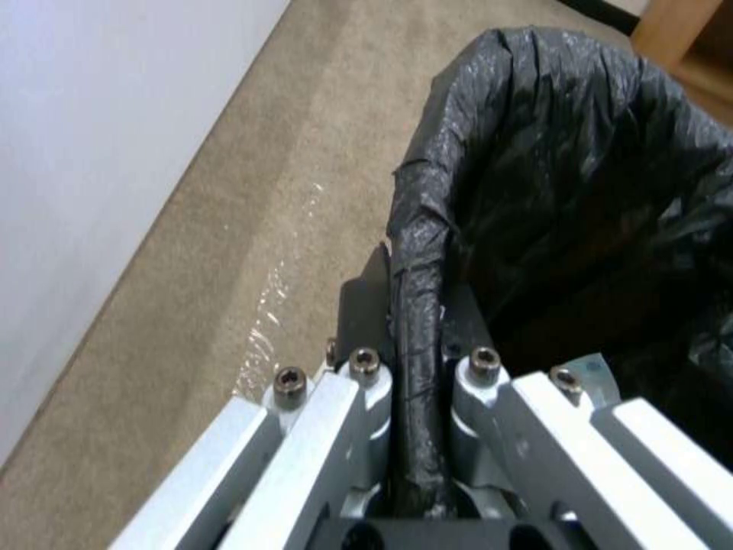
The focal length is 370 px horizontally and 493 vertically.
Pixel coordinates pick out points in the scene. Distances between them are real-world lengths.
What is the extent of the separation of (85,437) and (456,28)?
1129 mm

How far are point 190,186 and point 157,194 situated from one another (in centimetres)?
7.6

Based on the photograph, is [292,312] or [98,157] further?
[292,312]

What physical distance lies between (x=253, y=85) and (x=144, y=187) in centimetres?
33.4

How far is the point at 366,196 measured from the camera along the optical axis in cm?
69.9

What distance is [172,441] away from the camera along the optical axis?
0.442 m

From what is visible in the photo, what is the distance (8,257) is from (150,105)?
21.6 centimetres

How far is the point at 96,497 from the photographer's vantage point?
15.71 inches

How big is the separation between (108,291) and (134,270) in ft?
0.159

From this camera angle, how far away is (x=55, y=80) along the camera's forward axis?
0.337 metres

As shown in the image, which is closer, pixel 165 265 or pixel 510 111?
pixel 510 111

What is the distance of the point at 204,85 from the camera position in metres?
0.602

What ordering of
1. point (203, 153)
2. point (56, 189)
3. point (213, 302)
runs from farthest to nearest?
1. point (203, 153)
2. point (213, 302)
3. point (56, 189)

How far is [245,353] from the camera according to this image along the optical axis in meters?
0.510

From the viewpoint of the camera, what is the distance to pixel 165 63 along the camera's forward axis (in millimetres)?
488

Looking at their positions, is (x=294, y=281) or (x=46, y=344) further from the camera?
(x=294, y=281)

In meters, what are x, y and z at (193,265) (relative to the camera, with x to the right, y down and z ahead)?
(-0.258, -0.009, 0.550)

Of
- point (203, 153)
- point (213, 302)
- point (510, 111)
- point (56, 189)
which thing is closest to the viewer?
point (510, 111)

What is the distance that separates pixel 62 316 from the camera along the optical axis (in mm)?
411

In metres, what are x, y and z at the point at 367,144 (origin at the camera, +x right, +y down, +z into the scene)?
(0.000, -0.198, 0.766)

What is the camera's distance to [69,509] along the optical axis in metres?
0.389

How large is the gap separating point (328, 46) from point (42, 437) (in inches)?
30.70

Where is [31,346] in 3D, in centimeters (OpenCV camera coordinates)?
(-34.5, 5.6, 37.8)
